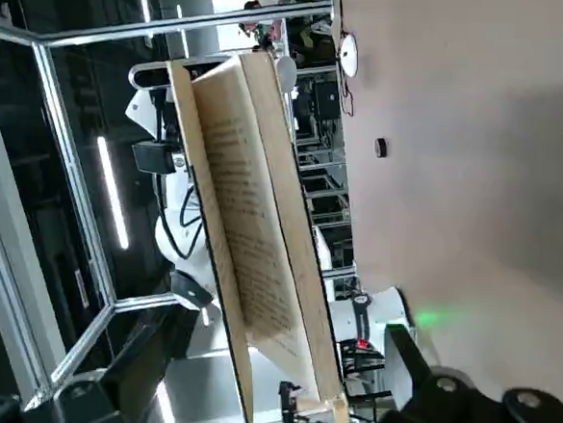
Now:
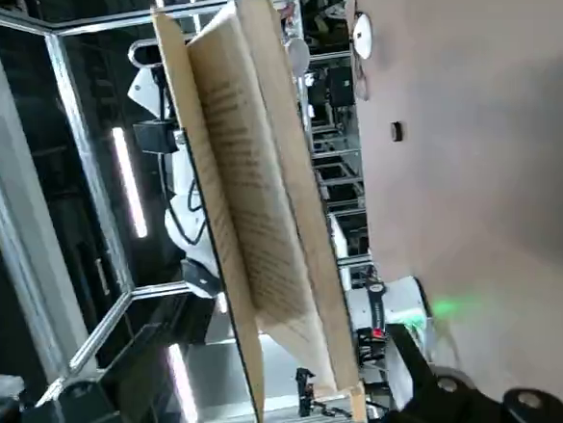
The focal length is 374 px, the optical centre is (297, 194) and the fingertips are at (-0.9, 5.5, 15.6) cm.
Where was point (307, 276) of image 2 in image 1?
[296, 295]
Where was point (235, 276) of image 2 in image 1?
[230, 294]
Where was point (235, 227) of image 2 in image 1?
[230, 249]
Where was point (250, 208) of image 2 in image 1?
[245, 232]
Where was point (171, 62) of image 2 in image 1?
[182, 101]
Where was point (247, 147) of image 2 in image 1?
[245, 179]
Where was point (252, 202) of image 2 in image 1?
[247, 227]
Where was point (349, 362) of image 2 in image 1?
[333, 375]
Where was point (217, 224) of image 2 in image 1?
[217, 248]
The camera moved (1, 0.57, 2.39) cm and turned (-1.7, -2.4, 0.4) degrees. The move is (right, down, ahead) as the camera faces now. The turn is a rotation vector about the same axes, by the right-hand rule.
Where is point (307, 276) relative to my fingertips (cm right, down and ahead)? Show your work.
Match in image 1: (296, 295)
Lens distortion: small
Corrected for the turn = (296, 295) rotated by (1.7, 2.4, -0.4) degrees = (312, 283)
Disparity in y = 283 − 276 = 7 px, too small to triangulate
Estimated depth ≈ 20.6 cm
Right of the camera = (x − centre x) × depth ÷ focal length = (307 − 297) × 20.6 ÷ 374 = 0.6 cm
Down from the camera = (y − centre y) × depth ÷ focal length = (276 − 194) × 20.6 ÷ 374 = 4.5 cm
Offset = (right, down, depth) − fingertips = (0.6, 4.5, 20.6) − (-0.9, 5.5, 15.6) = (1.5, -1.0, 5.0) cm
Would closing now pinch that exact spot? no
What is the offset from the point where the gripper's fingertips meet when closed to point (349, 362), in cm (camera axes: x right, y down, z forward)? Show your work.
Match in image 1: (333, 375)
Lens distortion: small
Corrected for the turn = (333, 375) rotated by (1.7, 2.4, -0.4) degrees = (349, 362)
Disparity in x = 349 − 349 = 0 px, too small to triangulate
Estimated depth ≈ 21.9 cm
Right of the camera = (x − centre x) × depth ÷ focal length = (349 − 297) × 21.9 ÷ 374 = 3.0 cm
Down from the camera = (y − centre y) × depth ÷ focal length = (362 − 194) × 21.9 ÷ 374 = 9.8 cm
Offset = (right, down, depth) − fingertips = (3.0, 9.8, 21.9) − (-0.9, 5.5, 15.6) = (3.9, 4.3, 6.3) cm
Would closing now pinch that exact spot? no
